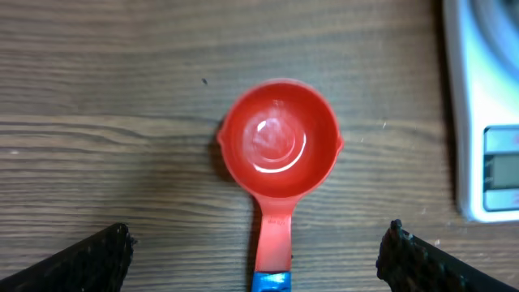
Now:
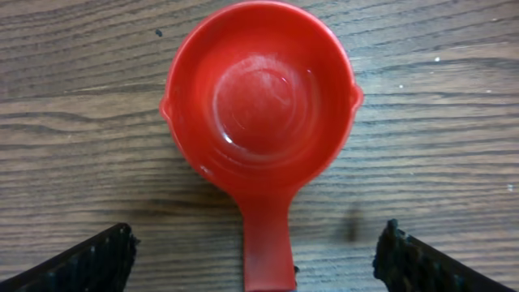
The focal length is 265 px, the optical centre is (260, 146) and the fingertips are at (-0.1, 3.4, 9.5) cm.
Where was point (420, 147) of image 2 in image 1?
[372, 180]
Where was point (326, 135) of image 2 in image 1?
[318, 166]
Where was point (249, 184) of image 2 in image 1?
[268, 193]
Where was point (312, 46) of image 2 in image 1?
[314, 109]
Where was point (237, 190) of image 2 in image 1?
[260, 196]
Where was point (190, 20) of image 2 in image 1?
[227, 77]
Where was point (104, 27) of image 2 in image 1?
[164, 72]
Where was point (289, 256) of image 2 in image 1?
[289, 245]
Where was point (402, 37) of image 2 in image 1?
[364, 108]
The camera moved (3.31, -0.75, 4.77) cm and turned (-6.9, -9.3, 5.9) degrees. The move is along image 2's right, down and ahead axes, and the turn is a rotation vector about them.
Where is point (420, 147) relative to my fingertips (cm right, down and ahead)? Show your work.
Match in image 1: (372, 180)
Lens distortion: small
Without the rotation = (372, 180) rotated by (6.9, 9.3, -5.9) degrees = (428, 135)
Parallax in y = 135 - 147 = -12 px
Pixels from centre = 135 - 146 = -11 px
Depth = (focal length · move down - pixels from centre · move ahead) / parallax = (265 · (-0.75) - (-11) · 4.77) / (-12) = (-198.75 - (-52.47)) / (-12) = -146.28 / (-12) = 12.2 cm
Right of the camera = (x - centre x) · depth / focal length = (420 - 260) · 12.2 / 265 = 7.4 cm
Down from the camera = (y - centre y) · depth / focal length = (147 - 146) · 12.2 / 265 = 0.0 cm
Offset = (right, down, depth) - fingertips = (7.4, 0.0, 12.2) - (-0.1, 3.4, 9.5) = (7.5, -3.4, 2.7) cm
Between the fingers? no
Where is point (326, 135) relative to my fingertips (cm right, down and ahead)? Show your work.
Match in image 1: (318, 166)
Lens distortion: small
Without the rotation = (318, 166) rotated by (6.9, 9.3, -5.9) degrees = (365, 126)
Parallax in x = 365 - 326 = 39 px
Pixels from centre = 365 - 260 = 105 px
Depth = (focal length · move right - pixels from centre · move ahead) / parallax = (265 · 3.31 - 105 · 4.77) / 39 = (877.15 - 500.85) / 39 = 376.3 / 39 = 9.6 cm
Right of the camera = (x - centre x) · depth / focal length = (326 - 260) · 9.6 / 265 = 2.4 cm
Down from the camera = (y - centre y) · depth / focal length = (135 - 146) · 9.6 / 265 = -0.4 cm
Offset = (right, down, depth) - fingertips = (2.4, -0.4, 9.6) - (-0.1, 3.4, 9.5) = (2.5, -3.8, 0.1) cm
Between the fingers? no
